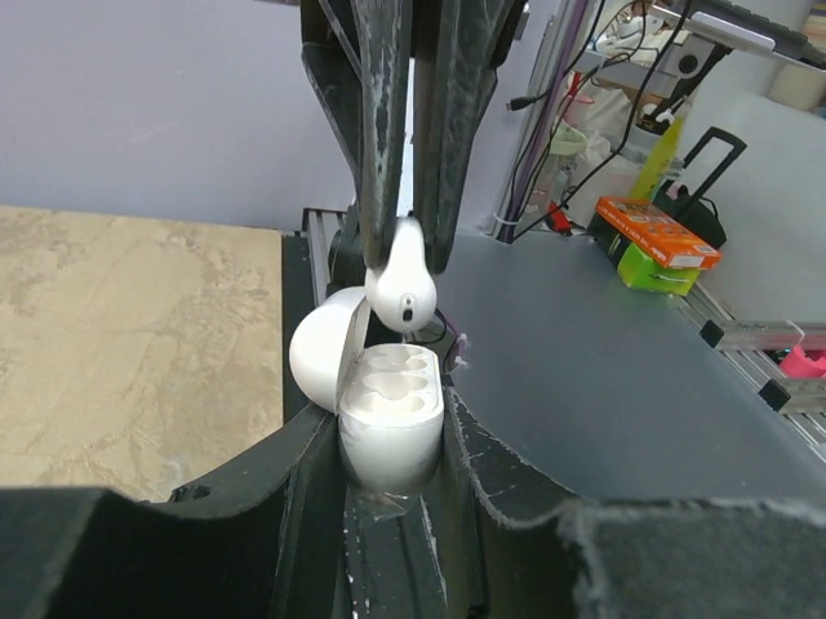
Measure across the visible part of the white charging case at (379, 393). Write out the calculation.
Real size ≈ 4.9 cm
Endpoints: (327, 299), (427, 478)
Size in the image = √((427 − 327)² + (478 − 299)²) = 205 px
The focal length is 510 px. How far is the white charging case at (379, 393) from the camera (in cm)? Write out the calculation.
Depth = focal length × real size / size in the image = 510 × 4.9 / 205 = 12.2 cm
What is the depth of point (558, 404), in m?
0.508
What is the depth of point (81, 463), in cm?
35.4
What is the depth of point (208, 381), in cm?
44.1
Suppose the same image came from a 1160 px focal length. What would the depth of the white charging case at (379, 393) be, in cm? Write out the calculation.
Depth = focal length × real size / size in the image = 1160 × 4.9 / 205 = 27.7 cm
